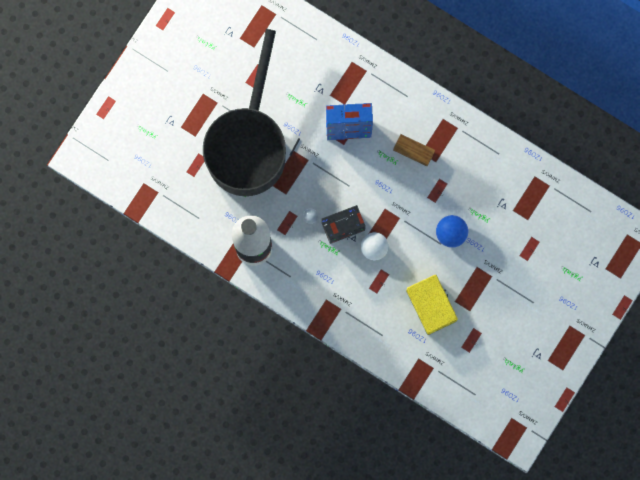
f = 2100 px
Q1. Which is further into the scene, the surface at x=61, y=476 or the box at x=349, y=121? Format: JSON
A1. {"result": "surface at x=61, y=476"}

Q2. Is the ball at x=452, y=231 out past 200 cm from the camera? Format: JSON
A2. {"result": true}

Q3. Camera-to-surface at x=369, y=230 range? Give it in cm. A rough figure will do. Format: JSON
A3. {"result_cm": 434}

